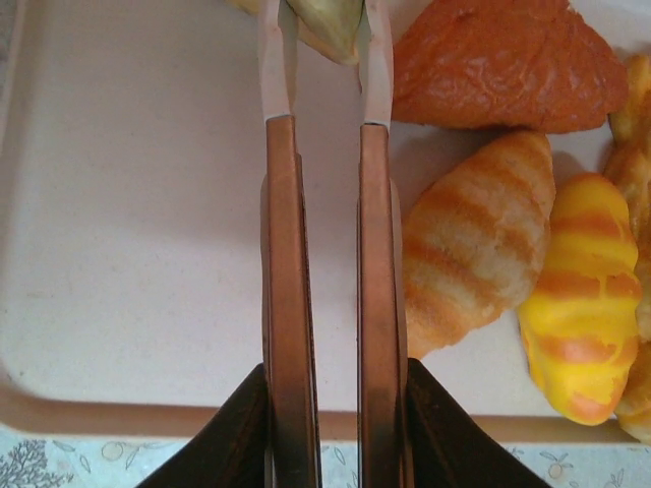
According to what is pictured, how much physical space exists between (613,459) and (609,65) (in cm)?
21.8

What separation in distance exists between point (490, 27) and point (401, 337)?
6.66 inches

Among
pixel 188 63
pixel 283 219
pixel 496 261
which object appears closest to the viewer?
pixel 283 219

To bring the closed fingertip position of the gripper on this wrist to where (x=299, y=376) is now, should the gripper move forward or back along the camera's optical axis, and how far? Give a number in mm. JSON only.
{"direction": "back", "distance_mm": 22}

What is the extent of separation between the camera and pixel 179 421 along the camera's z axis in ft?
0.566

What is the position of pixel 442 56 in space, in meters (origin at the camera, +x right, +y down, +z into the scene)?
(0.053, -0.087, 0.179)

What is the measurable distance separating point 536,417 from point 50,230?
25.7cm

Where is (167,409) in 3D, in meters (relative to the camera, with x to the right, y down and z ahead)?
(-0.071, 0.072, 0.174)

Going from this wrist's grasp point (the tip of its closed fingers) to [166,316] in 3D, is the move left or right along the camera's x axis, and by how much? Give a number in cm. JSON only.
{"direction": "left", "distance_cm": 7.4}

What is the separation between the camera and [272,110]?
0.091m

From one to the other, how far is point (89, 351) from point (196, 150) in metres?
0.100

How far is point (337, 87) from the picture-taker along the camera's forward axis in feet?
0.662

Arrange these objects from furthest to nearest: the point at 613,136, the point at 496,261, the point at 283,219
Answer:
the point at 613,136 → the point at 496,261 → the point at 283,219

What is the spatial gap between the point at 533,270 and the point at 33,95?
0.761ft

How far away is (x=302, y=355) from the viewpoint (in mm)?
75

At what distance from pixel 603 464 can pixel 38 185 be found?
0.325 meters

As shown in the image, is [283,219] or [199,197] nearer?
[283,219]

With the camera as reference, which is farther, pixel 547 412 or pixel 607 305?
pixel 547 412

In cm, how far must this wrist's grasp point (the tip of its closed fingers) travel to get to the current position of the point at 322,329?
9.6

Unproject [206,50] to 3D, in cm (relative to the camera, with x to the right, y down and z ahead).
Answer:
(-5.8, -9.5, 18.9)

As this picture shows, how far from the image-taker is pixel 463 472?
0.052 m

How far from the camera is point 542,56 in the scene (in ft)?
0.607

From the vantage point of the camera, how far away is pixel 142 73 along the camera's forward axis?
0.182 meters

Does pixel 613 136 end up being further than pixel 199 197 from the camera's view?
Yes

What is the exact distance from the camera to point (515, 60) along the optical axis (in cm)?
18.3

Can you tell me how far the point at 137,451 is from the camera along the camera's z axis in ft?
0.568

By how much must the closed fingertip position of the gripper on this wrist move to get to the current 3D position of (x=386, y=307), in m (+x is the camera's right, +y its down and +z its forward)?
(0.010, -0.020, -0.017)
